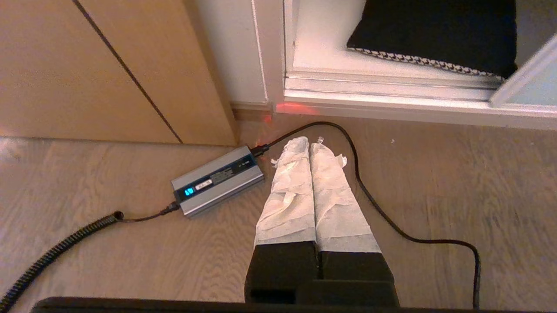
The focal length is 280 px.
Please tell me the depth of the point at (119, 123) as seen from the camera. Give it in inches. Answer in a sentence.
From where the picture was taken, the point at (119, 123) is about 29.0 inches away.
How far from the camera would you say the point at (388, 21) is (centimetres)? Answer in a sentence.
The camera sees the point at (388, 21) at a depth of 81.5 centimetres.
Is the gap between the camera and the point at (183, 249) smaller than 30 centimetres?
No.
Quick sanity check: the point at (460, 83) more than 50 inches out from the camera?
No.
